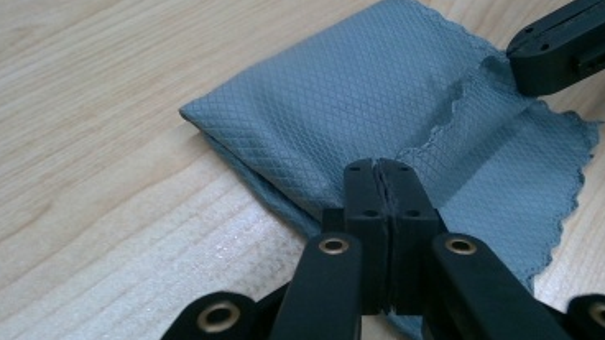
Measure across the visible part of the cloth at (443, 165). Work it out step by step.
Actual size ≈ 12.9 cm
Opposite edges: (264, 61), (560, 233)
Size in the image = √((560 - 264)² + (233 - 61)²) = 342 px
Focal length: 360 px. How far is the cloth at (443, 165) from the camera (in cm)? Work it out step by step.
Depth = focal length · actual size / size in the image = 360 · 12.9 / 342 = 13.6 cm
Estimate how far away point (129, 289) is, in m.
0.11
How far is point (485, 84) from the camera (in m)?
0.13
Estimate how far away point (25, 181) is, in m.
0.12
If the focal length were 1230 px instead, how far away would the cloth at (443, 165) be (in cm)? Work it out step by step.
Depth = focal length · actual size / size in the image = 1230 · 12.9 / 342 = 46.4 cm
